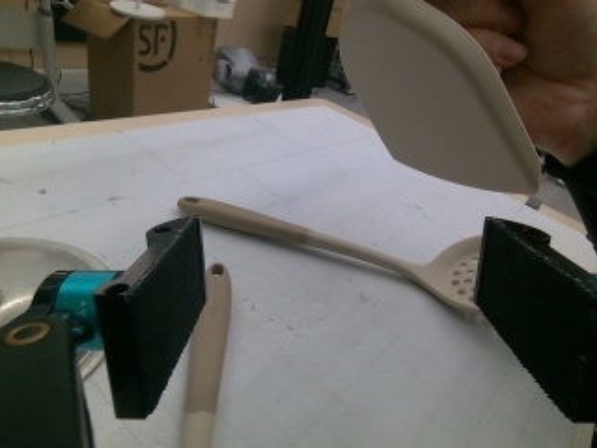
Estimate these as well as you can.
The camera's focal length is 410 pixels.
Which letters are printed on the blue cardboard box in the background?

The box is brown; it reads SF.

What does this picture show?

Black gripper jaws are over a white tabletop with beige kitchen utensils and part of a shiny metal dish, while a hand holds up another beige utensil and a cardboard box sits in the background.

As seen in the photo, which lies farther from the camera: pixel [193, 376] or pixel [142, 49]?

pixel [142, 49]

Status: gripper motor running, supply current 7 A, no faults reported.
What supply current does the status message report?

7 A

Is the camera closer to the plain handle located at [208, 364] than to the point located at [327, 245]? True or false?

True.

If I'm looking through this camera, how far away is pixel [510, 258], in centimeters?

9.0

